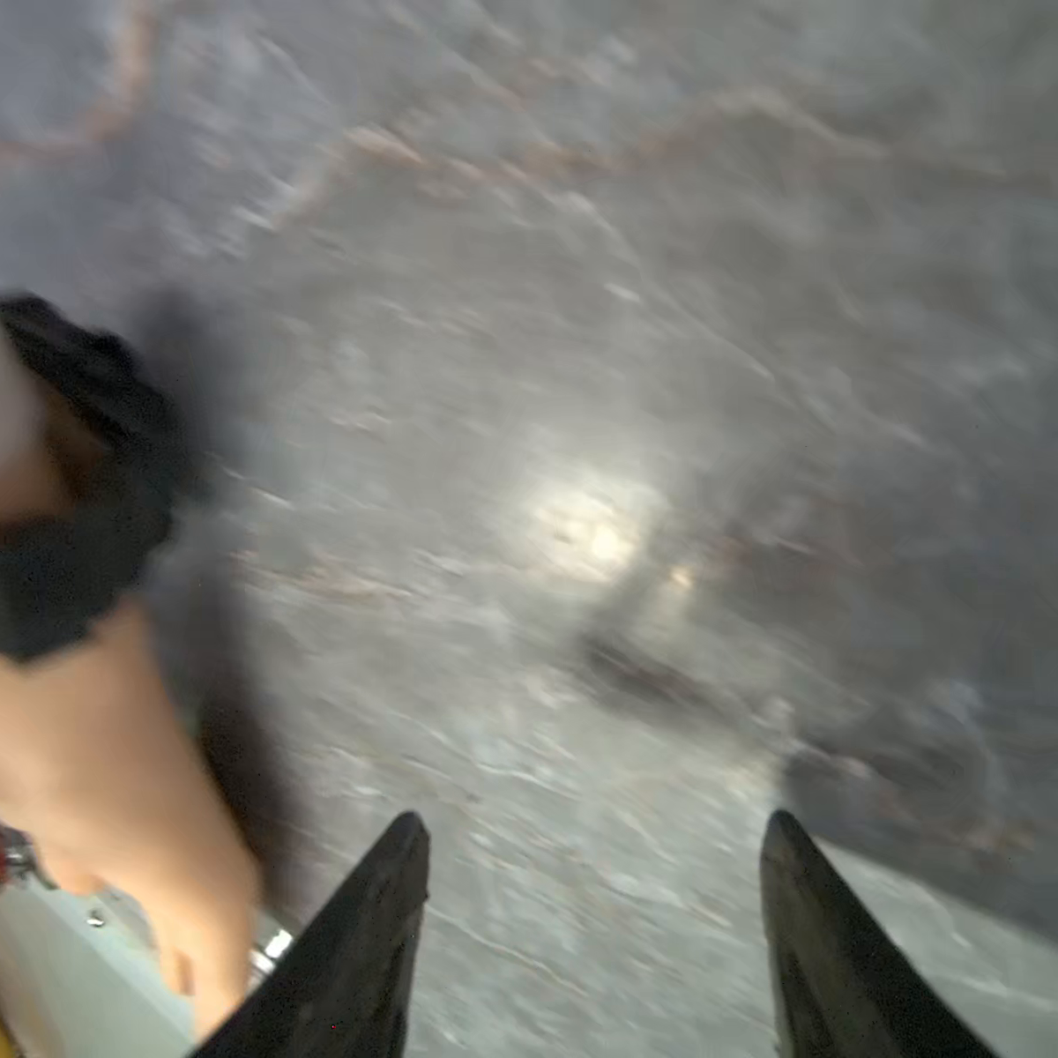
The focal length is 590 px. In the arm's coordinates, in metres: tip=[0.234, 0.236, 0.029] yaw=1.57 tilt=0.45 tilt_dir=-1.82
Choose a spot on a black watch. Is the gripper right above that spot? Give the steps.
Black watch: pixel (15, 600)
Where the gripper would land: (636, 766)
Gap right in the image ≈ -0.099 m
Gap up in the image ≈ 0.031 m
Image right, in the arm's axes = (cos(yaw), sin(yaw)) = (cos(1.57), sin(1.57)) = (0.001, 1.000)
Image up, in the arm's axes = (-sin(yaw), cos(yaw)) = (-1.000, 0.001)
Move = gap right * image right + gap up * image up = -0.099 * (0.001, 1.000) + 0.031 * (-1.000, 0.001) = (-0.031, -0.099) m
Target = tip + move = (0.234, 0.236) + (-0.031, -0.099) = (0.203, 0.137) m
Length of the move = sqrt((-0.031)^2 + (-0.099)^2) = 0.104 m
Lined up (within 0.02 m)? 0.104 >= 0.02, so no
